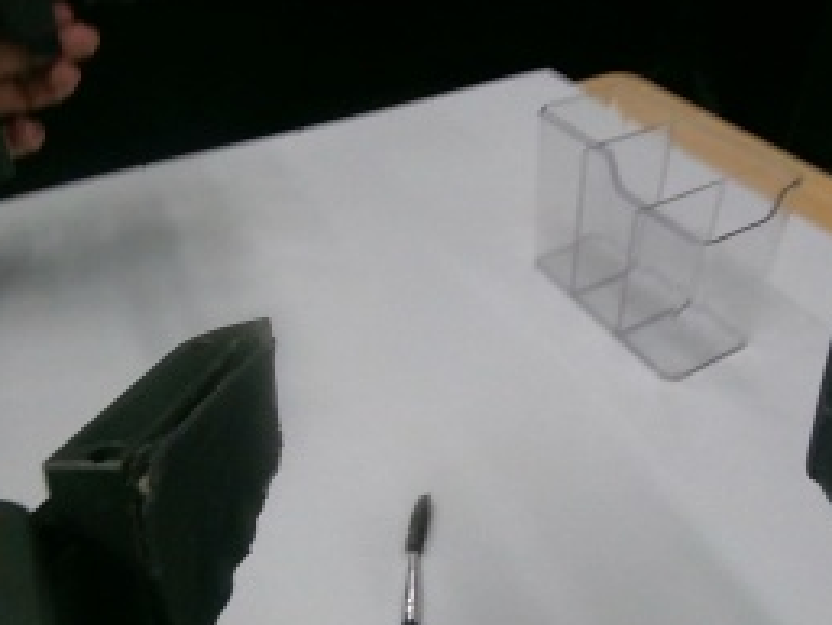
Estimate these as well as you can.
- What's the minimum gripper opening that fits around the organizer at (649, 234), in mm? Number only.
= 128
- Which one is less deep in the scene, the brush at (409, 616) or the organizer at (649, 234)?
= brush
